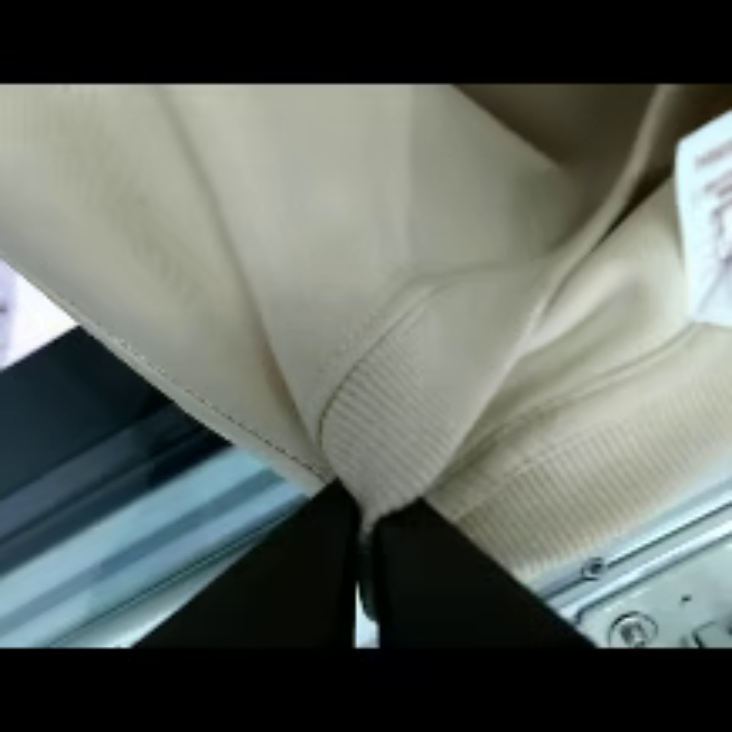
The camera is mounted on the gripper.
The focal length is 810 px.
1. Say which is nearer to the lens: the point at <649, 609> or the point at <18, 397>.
the point at <18, 397>
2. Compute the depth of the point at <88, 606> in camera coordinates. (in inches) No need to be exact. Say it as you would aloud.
twelve inches
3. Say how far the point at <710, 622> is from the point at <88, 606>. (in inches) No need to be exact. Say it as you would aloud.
nine inches
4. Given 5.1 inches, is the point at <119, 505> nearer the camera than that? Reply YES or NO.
NO
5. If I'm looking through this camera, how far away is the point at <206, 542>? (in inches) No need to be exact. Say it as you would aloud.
eleven inches
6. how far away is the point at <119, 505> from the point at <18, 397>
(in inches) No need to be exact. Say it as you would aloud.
two inches
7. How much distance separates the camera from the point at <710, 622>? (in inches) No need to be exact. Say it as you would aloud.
twelve inches
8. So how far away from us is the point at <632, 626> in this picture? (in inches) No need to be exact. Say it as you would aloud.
twelve inches
